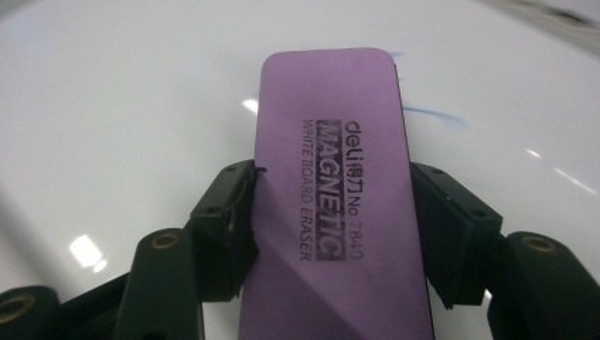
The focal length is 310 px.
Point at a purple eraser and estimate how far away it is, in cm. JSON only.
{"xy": [334, 286], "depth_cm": 7.5}
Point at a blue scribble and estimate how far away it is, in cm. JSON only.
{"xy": [446, 116], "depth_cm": 14.0}
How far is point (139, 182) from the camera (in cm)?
13.0
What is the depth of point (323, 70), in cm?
9.9
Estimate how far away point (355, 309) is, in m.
0.073
